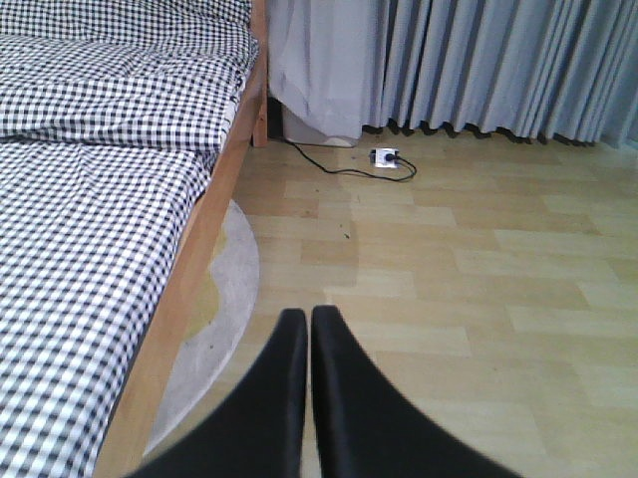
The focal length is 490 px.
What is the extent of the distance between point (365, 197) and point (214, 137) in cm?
91.2

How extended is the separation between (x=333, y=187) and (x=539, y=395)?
1.027m

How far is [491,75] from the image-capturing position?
2196mm

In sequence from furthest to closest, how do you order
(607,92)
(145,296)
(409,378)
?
(607,92) → (409,378) → (145,296)

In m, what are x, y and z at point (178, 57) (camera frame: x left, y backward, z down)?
(0.352, -1.362, -0.442)

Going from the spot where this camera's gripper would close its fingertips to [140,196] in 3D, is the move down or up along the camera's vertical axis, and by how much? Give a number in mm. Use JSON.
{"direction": "up", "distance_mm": 70}

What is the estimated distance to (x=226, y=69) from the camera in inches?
52.06

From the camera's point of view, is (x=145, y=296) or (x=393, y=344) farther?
(x=393, y=344)

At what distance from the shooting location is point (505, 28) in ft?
6.844

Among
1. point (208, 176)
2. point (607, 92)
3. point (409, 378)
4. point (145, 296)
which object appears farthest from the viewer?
point (607, 92)

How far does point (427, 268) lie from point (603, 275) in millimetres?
552

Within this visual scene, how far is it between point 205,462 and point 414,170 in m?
2.081

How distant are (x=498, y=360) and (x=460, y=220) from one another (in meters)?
0.629

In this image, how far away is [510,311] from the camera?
1419 mm

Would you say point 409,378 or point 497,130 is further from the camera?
point 497,130

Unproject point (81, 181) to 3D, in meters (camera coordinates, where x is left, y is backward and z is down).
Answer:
(0.434, -0.955, -0.070)

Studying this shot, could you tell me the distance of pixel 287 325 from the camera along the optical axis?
10.7 cm

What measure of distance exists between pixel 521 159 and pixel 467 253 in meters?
0.802

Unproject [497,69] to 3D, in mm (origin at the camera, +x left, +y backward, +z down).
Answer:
(-827, -2158, -648)

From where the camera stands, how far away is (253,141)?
7.110ft

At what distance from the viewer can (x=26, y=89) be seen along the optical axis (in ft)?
3.599

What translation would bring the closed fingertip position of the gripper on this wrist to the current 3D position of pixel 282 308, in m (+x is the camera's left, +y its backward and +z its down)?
(0.070, -1.262, 0.223)

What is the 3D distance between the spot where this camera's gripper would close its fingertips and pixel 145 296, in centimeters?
69.3

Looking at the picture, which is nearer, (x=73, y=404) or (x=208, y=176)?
(x=73, y=404)

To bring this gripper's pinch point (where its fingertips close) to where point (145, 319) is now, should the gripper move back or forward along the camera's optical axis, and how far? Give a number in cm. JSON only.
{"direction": "forward", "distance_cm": 63.4}

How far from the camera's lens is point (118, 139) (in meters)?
1.073

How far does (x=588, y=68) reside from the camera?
212.1cm
